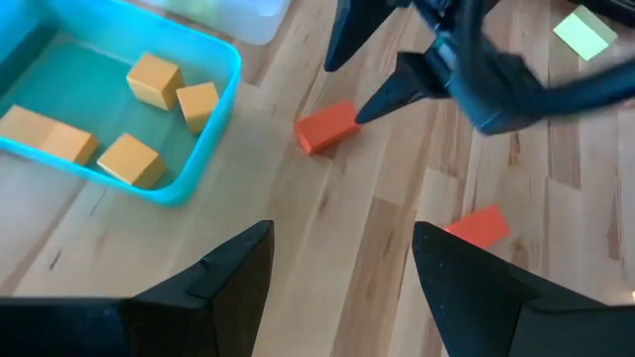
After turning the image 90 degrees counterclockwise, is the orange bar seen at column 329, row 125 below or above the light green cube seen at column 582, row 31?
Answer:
below
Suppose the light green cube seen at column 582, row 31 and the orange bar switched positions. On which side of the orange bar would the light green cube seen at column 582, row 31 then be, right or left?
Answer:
left
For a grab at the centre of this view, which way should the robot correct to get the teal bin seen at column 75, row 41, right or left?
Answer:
left
